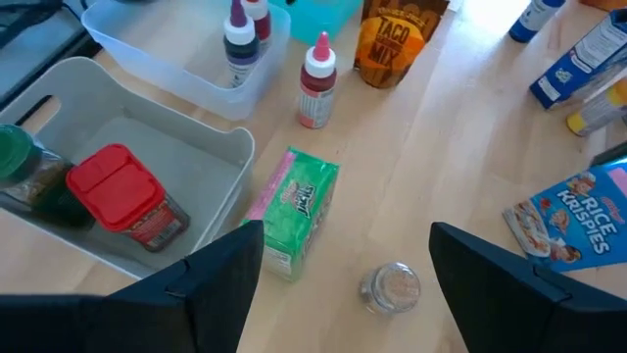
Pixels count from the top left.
Would a gripper moving from the green-lidded jar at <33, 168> to the taco-mix pouch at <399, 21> need to go leftward in the frame? no
If a finger tracing straight across the picture must touch the red-capped bottle at <318, 73> before the green-lidded jar, does it start from the right or left? right
Which word, right or left, makes 'the taco-mix pouch is not to the ___ of the gripper' false from the camera's view? right
A gripper starting at the camera moves straight at a fixed speed. Which of the green-lidded jar or the taco-mix pouch takes more time to reach? the taco-mix pouch
